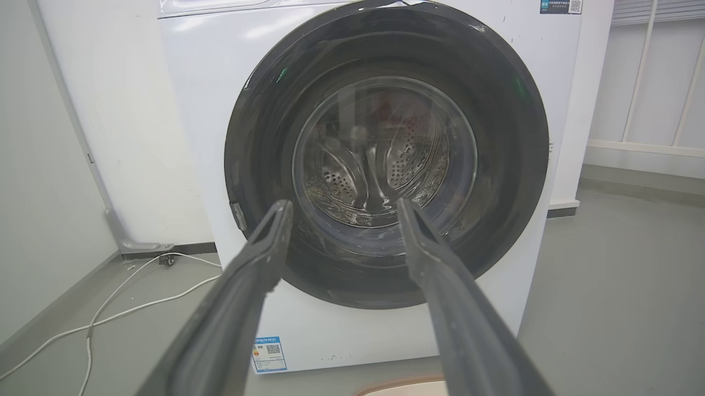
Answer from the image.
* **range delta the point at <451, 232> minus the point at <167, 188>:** -54.6 centimeters
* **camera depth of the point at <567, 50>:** 39.2 centimeters
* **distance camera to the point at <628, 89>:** 127.2 centimeters
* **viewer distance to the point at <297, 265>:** 46.5 centimeters
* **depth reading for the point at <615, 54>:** 125.5 centimeters
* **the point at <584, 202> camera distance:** 129.9 centimeters
